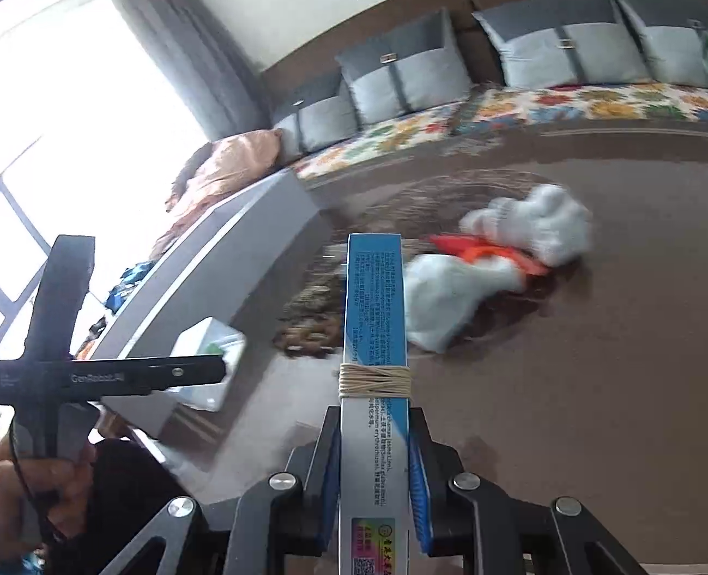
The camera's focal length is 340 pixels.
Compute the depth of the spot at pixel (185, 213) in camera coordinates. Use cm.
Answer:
141.9 centimetres
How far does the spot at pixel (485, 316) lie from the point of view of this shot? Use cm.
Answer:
25.0 centimetres
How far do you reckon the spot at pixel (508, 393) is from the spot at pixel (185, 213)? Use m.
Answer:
1.578 metres
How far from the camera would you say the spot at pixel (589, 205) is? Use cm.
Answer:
28.2 centimetres
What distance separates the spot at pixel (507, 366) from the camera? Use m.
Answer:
0.208 metres
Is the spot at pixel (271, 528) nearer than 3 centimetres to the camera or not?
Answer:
no
